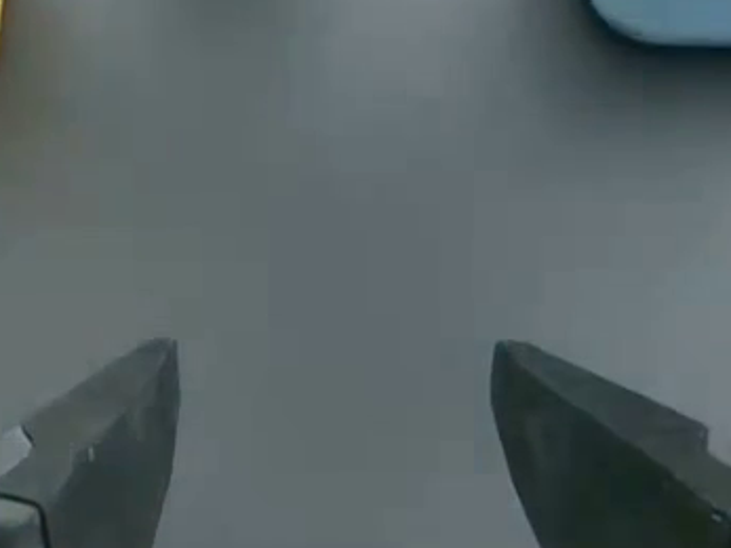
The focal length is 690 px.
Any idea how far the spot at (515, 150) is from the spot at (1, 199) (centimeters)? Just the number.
20.1

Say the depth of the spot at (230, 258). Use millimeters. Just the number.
241

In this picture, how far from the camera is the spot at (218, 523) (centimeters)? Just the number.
19.6

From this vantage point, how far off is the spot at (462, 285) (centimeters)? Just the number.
24.7

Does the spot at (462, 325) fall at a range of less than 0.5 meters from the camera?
yep

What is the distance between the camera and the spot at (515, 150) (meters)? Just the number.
0.282

